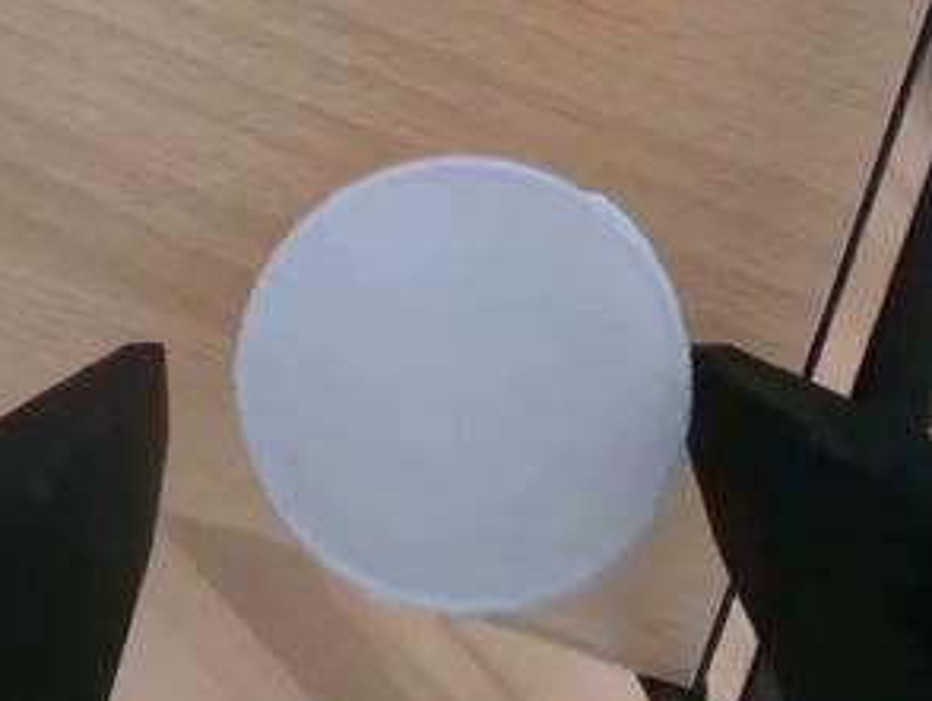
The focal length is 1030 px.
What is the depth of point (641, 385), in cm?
9.9
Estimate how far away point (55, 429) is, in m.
0.082
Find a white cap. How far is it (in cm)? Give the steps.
Location: (464, 372)
Opposite edges: (236, 386), (689, 386)
Size in the image = 689 - 236 = 453 px
Real size ~ 4.4 cm
Distance from the camera = focal length * real size / size in the image = 1030 * 4.4 / 453 = 10.0 cm
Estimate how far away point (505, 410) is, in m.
0.100
